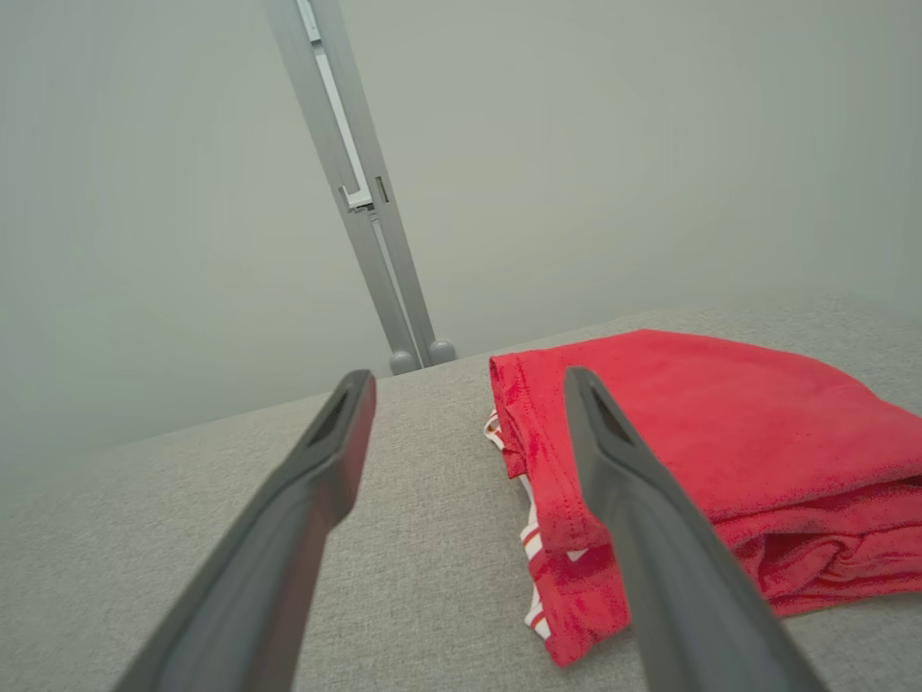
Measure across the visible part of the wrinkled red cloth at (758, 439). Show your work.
Actual size ~ 14.6 cm
Edges: (740, 343), (791, 614)
Size in the image = sqrt((791 - 740)**2 + (614 - 343)**2) = 276 px
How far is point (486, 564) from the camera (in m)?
0.253
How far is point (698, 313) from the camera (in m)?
0.437
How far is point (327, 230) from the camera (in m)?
0.658
